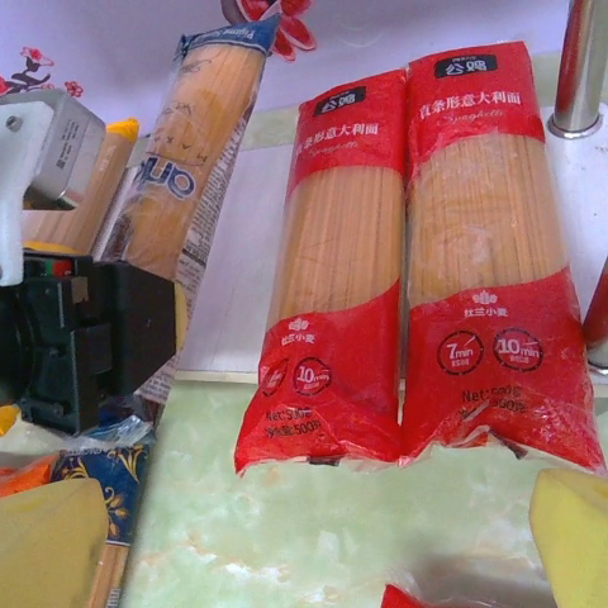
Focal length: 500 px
If this photo were mirrored horizontally, would the shelved red pack at (323, 405) appear to the left or right of the red spaghetti pack at (498, 374)?

Right

A pointer held at the shelved red pack at (323, 405) should indicate the red spaghetti pack at (498, 374). Which way in the image does it aim horizontally, right or left?

Right

